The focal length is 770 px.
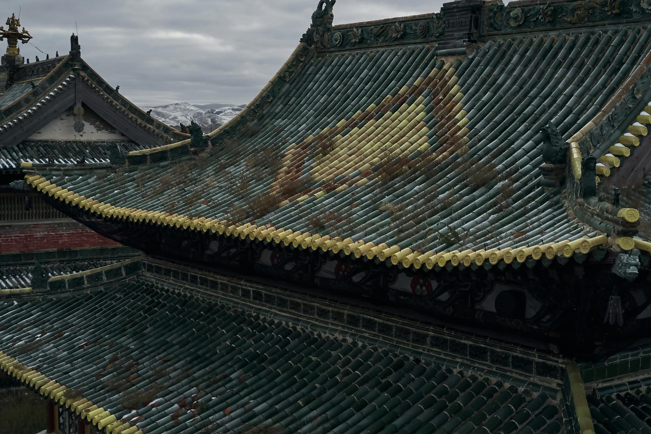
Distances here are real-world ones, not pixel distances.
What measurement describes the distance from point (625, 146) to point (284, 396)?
5.25 meters

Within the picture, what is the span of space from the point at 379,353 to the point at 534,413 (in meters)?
2.52

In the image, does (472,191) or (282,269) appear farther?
(282,269)

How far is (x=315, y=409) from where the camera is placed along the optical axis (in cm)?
976

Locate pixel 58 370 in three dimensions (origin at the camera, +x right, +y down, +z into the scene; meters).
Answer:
(-4.36, 2.50, 12.60)

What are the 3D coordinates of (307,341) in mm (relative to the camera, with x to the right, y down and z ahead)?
(-260, 1807, 11185)

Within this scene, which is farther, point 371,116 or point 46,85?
point 46,85

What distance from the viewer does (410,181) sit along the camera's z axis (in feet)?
34.6

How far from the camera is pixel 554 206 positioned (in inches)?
323

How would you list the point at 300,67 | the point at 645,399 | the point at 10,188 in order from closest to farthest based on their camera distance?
1. the point at 645,399
2. the point at 300,67
3. the point at 10,188

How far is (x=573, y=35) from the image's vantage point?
11.7 m

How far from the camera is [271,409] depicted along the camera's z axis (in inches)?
395

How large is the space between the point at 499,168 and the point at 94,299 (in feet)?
28.8

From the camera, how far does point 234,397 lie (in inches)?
415

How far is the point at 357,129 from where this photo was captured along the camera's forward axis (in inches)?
509

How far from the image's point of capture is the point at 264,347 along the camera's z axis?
450 inches

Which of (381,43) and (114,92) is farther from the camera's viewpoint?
(114,92)

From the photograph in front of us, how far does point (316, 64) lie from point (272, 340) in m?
6.74

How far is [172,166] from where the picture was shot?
48.0 ft

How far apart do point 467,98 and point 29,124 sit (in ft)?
63.8

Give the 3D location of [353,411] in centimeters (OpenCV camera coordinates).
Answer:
(34, 238, 947)

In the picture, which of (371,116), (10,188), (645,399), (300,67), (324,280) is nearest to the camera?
(645,399)

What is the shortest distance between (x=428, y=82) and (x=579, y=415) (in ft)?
22.8
